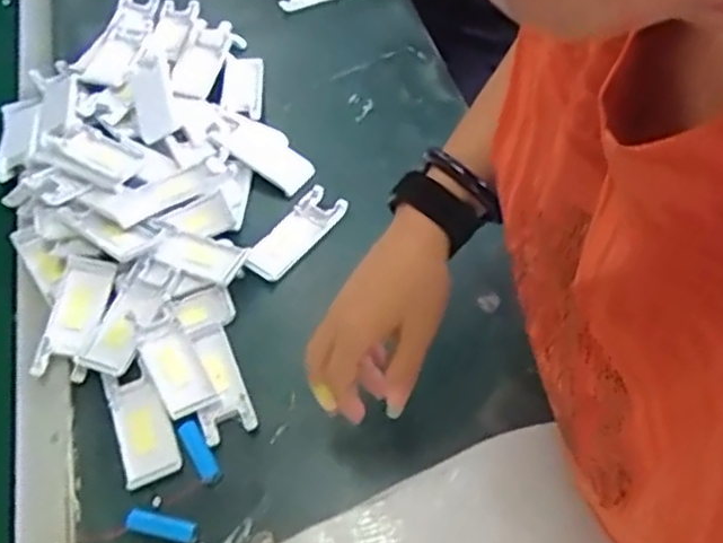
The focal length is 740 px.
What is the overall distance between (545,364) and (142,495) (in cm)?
33.1

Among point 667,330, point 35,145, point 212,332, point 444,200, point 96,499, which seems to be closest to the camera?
point 667,330

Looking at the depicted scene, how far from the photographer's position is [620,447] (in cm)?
27.8

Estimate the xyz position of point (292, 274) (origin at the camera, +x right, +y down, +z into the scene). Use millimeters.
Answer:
(-59, 3, 656)

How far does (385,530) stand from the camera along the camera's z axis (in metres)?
0.495

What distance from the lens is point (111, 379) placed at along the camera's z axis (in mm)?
599

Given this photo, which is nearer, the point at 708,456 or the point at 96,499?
the point at 708,456

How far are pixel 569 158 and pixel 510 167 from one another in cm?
7.0

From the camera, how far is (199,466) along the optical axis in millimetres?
550

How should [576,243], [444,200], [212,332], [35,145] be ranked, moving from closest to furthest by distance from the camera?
1. [576,243]
2. [444,200]
3. [212,332]
4. [35,145]

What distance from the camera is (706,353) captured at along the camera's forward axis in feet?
0.748

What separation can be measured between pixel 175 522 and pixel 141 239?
0.242 meters

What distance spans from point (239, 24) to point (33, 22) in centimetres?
24.9

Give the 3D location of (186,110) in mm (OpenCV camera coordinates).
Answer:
(-171, -159, 749)

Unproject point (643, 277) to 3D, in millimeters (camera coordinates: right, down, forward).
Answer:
(94, 2, 242)

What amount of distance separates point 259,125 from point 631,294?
0.547m

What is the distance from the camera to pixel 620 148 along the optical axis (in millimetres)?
225

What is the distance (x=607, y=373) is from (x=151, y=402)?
39.1 centimetres

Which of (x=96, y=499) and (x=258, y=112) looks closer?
(x=96, y=499)

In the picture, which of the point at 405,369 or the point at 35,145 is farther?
the point at 35,145

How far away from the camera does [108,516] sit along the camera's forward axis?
1.746 ft

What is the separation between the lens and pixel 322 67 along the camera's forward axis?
819 millimetres

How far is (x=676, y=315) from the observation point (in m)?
0.236
